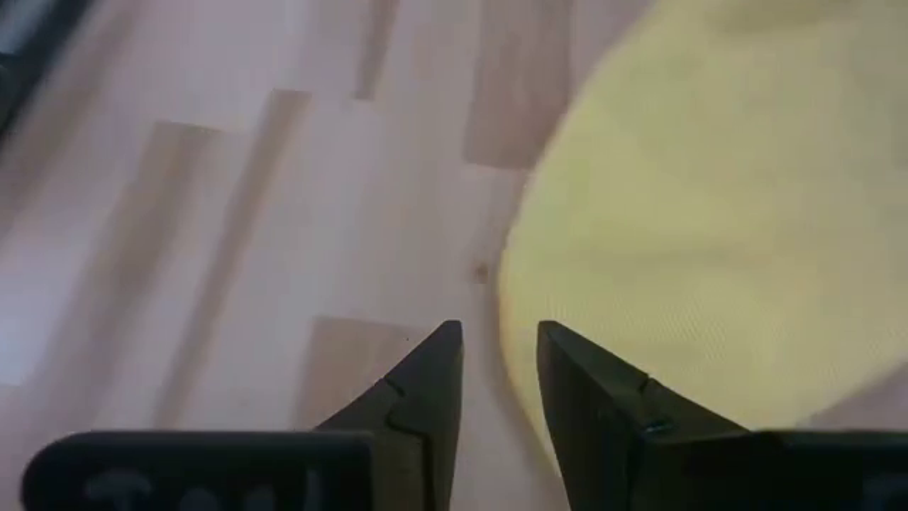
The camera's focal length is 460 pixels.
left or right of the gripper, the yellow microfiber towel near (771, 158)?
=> Right.
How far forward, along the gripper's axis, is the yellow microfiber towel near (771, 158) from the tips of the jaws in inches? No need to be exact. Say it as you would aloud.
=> Four inches.
